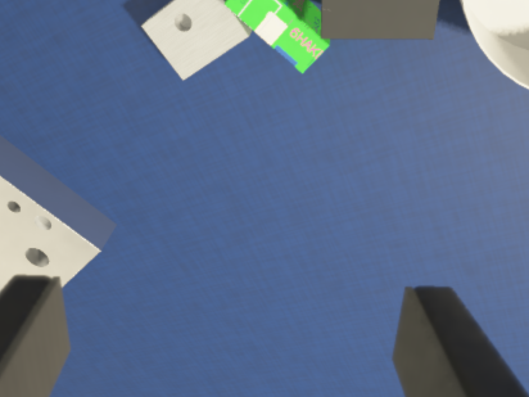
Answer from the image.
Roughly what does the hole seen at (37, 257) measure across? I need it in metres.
0.024 meters

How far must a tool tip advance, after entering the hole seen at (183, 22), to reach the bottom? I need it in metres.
0.010 meters

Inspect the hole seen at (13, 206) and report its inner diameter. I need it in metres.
0.013 meters

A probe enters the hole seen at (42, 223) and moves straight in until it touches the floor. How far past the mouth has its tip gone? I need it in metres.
0.006 meters

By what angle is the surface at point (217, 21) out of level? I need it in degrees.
0 degrees

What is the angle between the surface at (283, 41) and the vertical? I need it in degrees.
90 degrees

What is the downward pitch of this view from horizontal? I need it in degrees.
54 degrees

